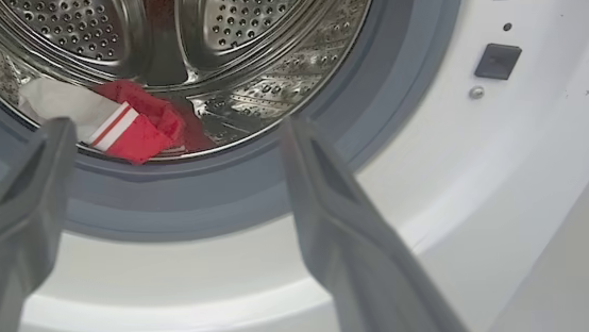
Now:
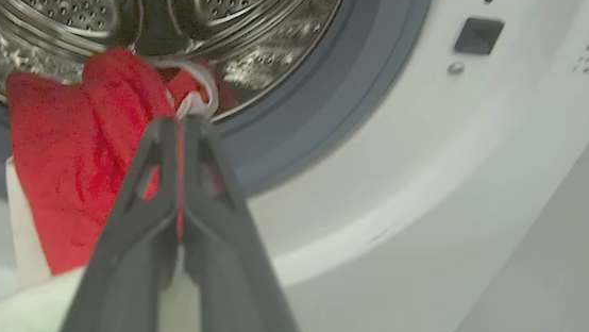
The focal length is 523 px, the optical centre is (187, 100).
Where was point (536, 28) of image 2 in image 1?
[551, 55]
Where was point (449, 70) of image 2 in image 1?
[469, 94]
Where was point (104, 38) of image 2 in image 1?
[113, 67]
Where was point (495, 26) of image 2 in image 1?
[513, 52]
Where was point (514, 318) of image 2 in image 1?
out of view
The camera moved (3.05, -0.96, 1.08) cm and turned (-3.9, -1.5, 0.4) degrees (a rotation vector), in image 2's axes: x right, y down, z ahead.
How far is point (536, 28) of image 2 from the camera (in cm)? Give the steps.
Same point in image 1: (551, 55)
Lens distortion: too large to triangulate
Depth by eye ≈ 29.3 cm
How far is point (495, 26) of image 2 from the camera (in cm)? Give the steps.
Same point in image 1: (513, 52)
Lens distortion: small
Without the rotation = (513, 52) rotated by (3.9, 1.5, -0.4) degrees = (535, 12)
Disparity in x = 535 - 495 = 40 px
Pixels from centre = 535 - 187 = 348 px
Depth = (focal length · move right - pixels from centre · move ahead) / disparity = (523 · 3.05 - 348 · 1.08) / 40 = (1595.15 - 375.84) / 40 = 1219.31 / 40 = 30.5 cm
